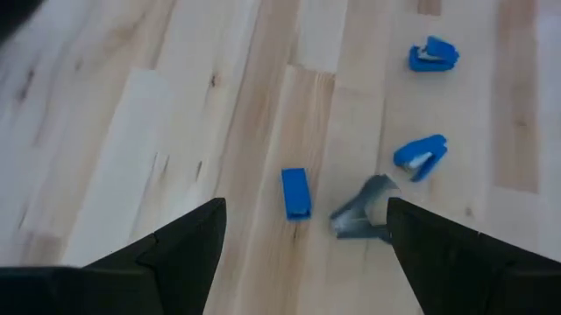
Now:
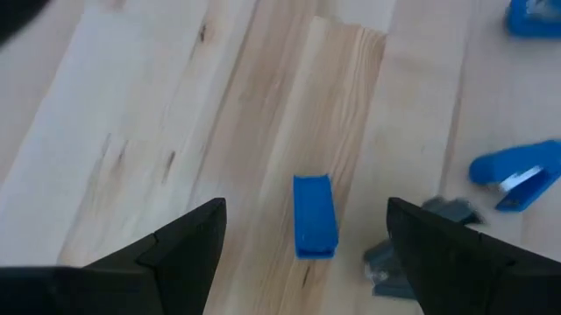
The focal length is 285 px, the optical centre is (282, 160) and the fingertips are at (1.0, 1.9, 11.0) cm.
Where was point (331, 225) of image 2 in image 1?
[308, 199]
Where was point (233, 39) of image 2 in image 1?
[234, 84]
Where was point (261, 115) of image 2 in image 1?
[257, 132]
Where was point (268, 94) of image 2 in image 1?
[261, 118]
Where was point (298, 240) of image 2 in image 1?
[288, 210]
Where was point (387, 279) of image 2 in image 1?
[344, 228]
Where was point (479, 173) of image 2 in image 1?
[398, 158]
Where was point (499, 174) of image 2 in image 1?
[407, 158]
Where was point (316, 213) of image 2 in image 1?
[298, 190]
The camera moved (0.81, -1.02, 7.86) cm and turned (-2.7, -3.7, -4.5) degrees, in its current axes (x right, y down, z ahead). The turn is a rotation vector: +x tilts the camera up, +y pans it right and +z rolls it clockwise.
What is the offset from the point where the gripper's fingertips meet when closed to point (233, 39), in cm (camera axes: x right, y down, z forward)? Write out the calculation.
Match in image 1: (234, 84)
Lens distortion: small
Without the rotation = (234, 84) rotated by (2.7, 3.7, 4.5) degrees = (259, 67)
Parallax in y = 67 − 39 = 28 px
Pixels from centre = 67 − 160 = -93 px
Depth = (focal length × move down − pixels from centre × move ahead) / parallax = (285 × (-1.02) − (-93) × 7.86) / 28 = (-290.7 − (-730.98)) / 28 = 440.28 / 28 = 15.7 cm
Right of the camera = (x − centre x) × depth / focal length = (233 − 282) × 15.7 / 285 = -2.7 cm
Down from the camera = (y − centre y) × depth / focal length = (39 − 160) × 15.7 / 285 = -6.7 cm
From the fingertips = (right, down, depth) − fingertips = (-2.7, -6.7, 15.7) − (1.0, 1.9, 11.0) = (-3.7, -8.6, 4.7) cm
Would the fingertips close on that exact spot? no
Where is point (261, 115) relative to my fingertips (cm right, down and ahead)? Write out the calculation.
Match in image 1: (257, 132)
Lens distortion: small
Without the rotation = (257, 132) rotated by (2.7, 3.7, 4.5) degrees = (278, 117)
Parallax in x = 278 − 261 = 17 px
Pixels from centre = 278 − 282 = -4 px
Depth = (focal length × move right − pixels from centre × move ahead) / parallax = (285 × 0.81 − (-4) × 7.86) / 17 = (230.85 − (-31.44)) / 17 = 262.29 / 17 = 15.4 cm
Right of the camera = (x − centre x) × depth / focal length = (261 − 282) × 15.4 / 285 = -1.1 cm
Down from the camera = (y − centre y) × depth / focal length = (115 − 160) × 15.4 / 285 = -2.4 cm
From the fingertips = (right, down, depth) − fingertips = (-1.1, -2.4, 15.4) − (1.0, 1.9, 11.0) = (-2.1, -4.3, 4.4) cm
Would the fingertips close on that exact spot? no
